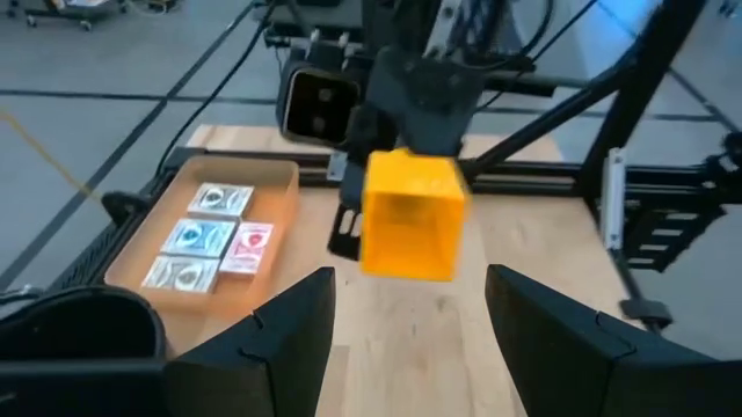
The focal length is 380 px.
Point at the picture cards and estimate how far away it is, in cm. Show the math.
Pixel: (209, 238)
Edge pixels: (169, 235), (228, 240)
Size in the image = √((228 − 169)² + (240 − 235)²) = 59 px
Real size ≈ 9.0 cm
Distance = focal length × real size / size in the image = 380 × 9.0 / 59 = 58.0 cm
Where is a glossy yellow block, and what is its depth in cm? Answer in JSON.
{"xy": [409, 216], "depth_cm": 11.7}
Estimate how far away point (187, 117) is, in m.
2.392
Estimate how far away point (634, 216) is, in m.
0.658
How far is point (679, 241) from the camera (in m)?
0.676
